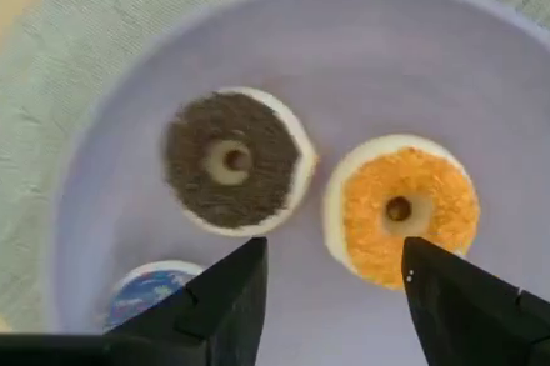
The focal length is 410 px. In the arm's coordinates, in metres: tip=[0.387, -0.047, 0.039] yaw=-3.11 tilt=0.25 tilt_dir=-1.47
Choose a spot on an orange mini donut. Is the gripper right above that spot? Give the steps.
Orange mini donut: pixel (401, 209)
Going straight down, the gripper lands at: (317, 231)
Gap right in the image ≈ 0.026 m
Gap up in the image ≈ 0.008 m
Image right, in the arm's axes = (cos(yaw), sin(yaw)) = (cos(-3.11), sin(-3.11)) = (-1.000, -0.032)
Image up, in the arm's axes = (-sin(yaw), cos(yaw)) = (0.032, -1.000)
Move = gap right × image right + gap up × image up = 0.026 × (-1.000, -0.032) + 0.008 × (0.032, -1.000) = (-0.026, -0.009) m
New position = tip + move = (0.387, -0.047) + (-0.026, -0.009) = (0.361, -0.056) m
Distance to move = √((-0.026)² + (-0.009)²) = 0.028 m
Lined up (within 0.02 m)? 0.028 ≥ 0.02, so no
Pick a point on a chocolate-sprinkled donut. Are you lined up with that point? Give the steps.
Chocolate-sprinkled donut: pixel (230, 161)
Going straight down, the gripper lands at: (317, 231)
Gap right in the image ≈ -0.028 m
Gap up in the image ≈ 0.024 m
Image right, in the arm's axes = (cos(yaw), sin(yaw)) = (cos(-3.11), sin(-3.11)) = (-1.000, -0.032)
Image up, in the arm's axes = (-sin(yaw), cos(yaw)) = (0.032, -1.000)
Move = gap right × image right + gap up × image up = -0.028 × (-1.000, -0.032) + 0.024 × (0.032, -1.000) = (0.029, -0.023) m
New position = tip + move = (0.387, -0.047) + (0.029, -0.023) = (0.416, -0.070) m
Distance to move = √(0.029² + (-0.023)²) = 0.037 m
Lined up (within 0.02 m)? 0.037 ≥ 0.02, so no
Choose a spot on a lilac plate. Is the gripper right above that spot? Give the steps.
Lilac plate: pixel (533, 131)
Going straight down, the gripper lands at: (317, 231)
Gap right in the image ≈ 0.067 m
Gap up in the image ≈ 0.033 m
Image right, in the arm's axes = (cos(yaw), sin(yaw)) = (cos(-3.11), sin(-3.11)) = (-1.000, -0.032)
Image up, in the arm's axes = (-sin(yaw), cos(yaw)) = (0.032, -1.000)
Move = gap right × image right + gap up × image up = 0.067 × (-1.000, -0.032) + 0.033 × (0.032, -1.000) = (-0.066, -0.035) m
New position = tip + move = (0.387, -0.047) + (-0.066, -0.035) = (0.321, -0.082) m
Distance to move = √((-0.066)² + (-0.035)²) = 0.075 m
Lined up (within 0.02 m)? 0.075 ≥ 0.02, so no
